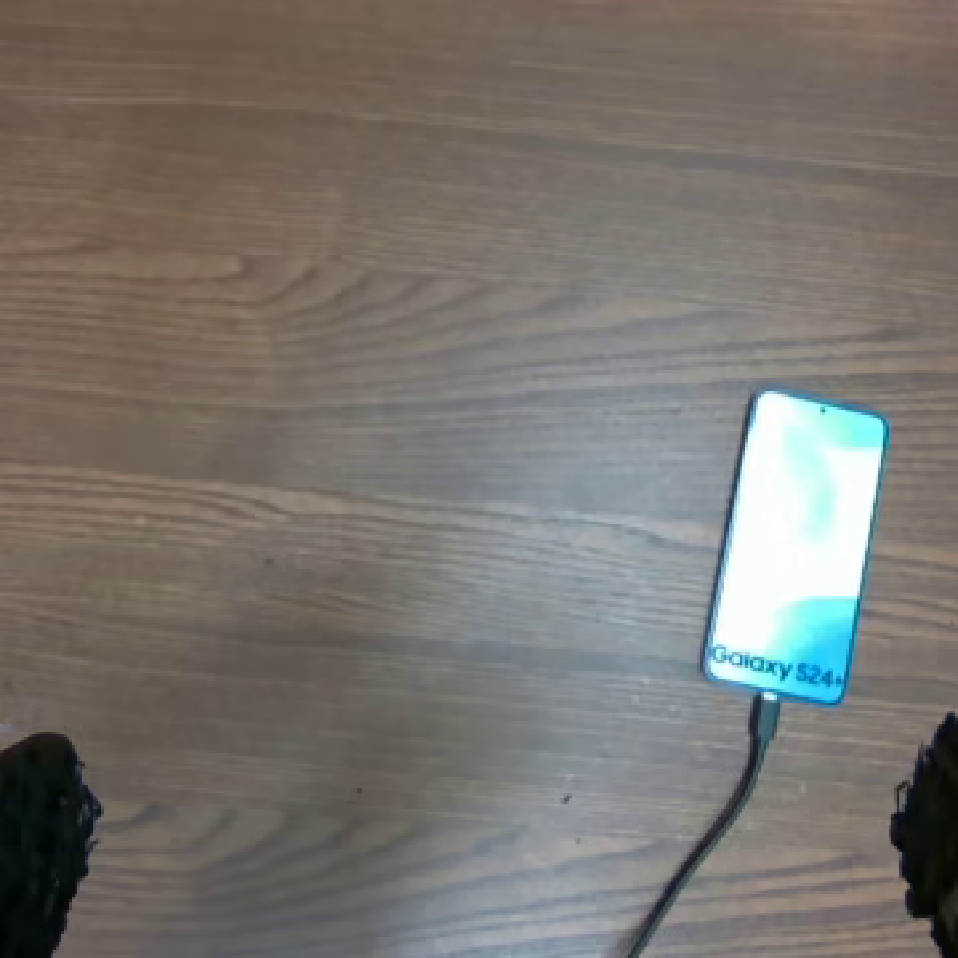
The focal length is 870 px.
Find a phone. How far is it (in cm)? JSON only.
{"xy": [810, 475], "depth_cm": 45.9}
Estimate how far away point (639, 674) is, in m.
0.45
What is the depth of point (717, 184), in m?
0.49
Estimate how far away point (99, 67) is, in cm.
47.6
